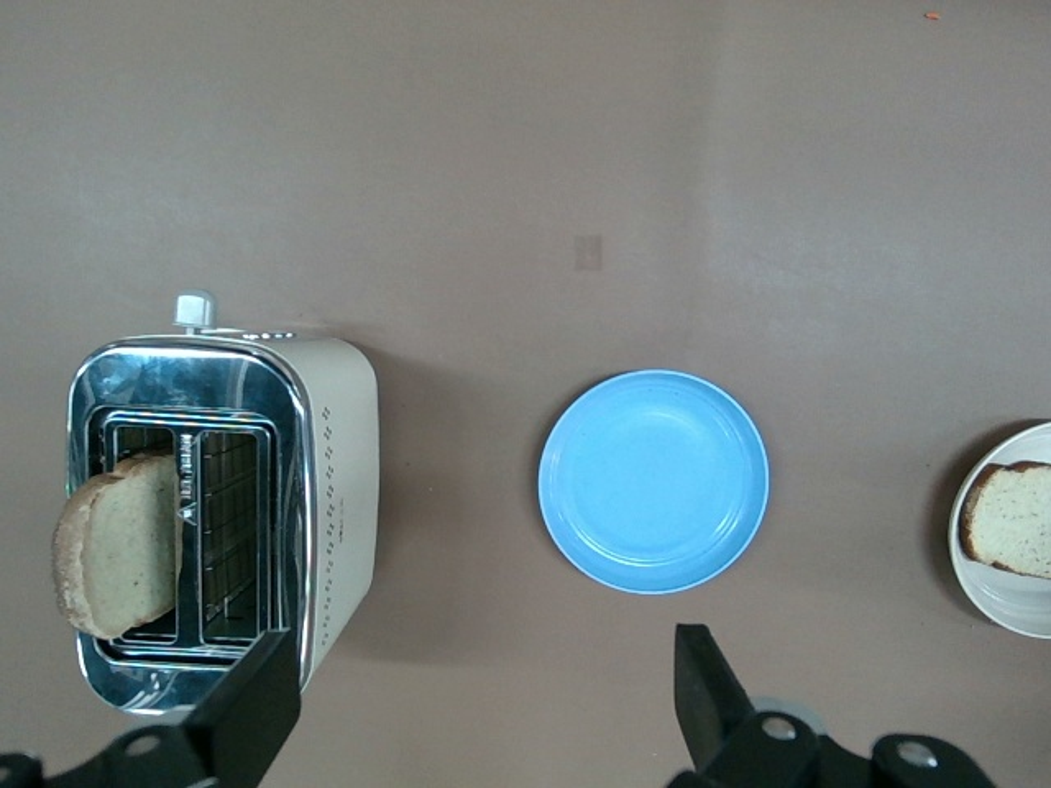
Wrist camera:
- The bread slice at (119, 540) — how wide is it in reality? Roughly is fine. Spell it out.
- eight centimetres
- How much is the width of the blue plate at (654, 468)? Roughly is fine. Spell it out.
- twenty centimetres
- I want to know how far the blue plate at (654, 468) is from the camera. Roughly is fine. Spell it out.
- fifty-six centimetres
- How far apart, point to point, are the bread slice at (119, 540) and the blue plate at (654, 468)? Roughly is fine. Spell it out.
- forty centimetres
